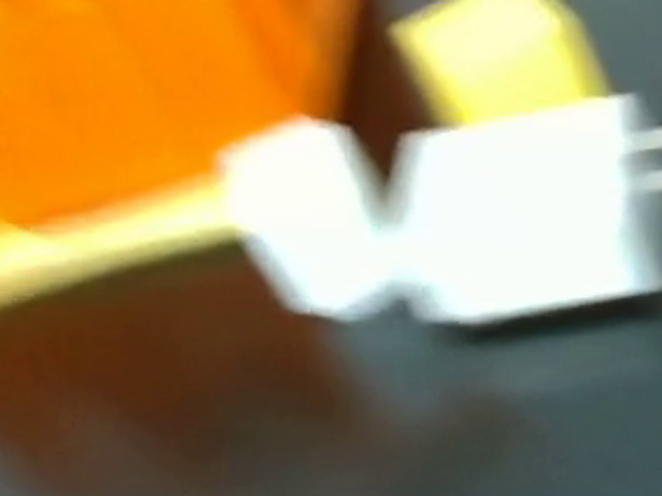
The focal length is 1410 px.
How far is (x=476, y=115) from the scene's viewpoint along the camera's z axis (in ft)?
1.178

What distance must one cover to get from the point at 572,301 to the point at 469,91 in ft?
0.199

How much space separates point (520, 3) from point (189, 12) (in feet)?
0.321

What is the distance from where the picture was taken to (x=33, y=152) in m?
0.450

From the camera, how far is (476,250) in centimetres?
32.8

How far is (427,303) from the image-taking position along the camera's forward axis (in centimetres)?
36.4

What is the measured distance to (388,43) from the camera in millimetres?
472

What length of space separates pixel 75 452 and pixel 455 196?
12.6cm

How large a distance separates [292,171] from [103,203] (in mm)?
115

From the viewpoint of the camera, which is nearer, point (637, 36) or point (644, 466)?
point (644, 466)

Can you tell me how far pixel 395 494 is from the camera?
321 millimetres

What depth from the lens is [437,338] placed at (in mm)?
353

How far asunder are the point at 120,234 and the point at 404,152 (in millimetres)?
94

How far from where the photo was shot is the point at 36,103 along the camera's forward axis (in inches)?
17.19

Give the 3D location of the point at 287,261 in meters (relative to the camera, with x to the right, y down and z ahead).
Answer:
(-0.011, 0.004, 0.371)

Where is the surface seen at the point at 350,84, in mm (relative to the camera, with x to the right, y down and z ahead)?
(6, -53, 463)

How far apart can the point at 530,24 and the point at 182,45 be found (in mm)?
109

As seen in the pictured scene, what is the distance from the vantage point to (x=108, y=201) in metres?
0.461

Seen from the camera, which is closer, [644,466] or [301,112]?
[644,466]

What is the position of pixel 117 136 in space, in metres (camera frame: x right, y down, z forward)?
(-0.065, -0.034, 0.440)
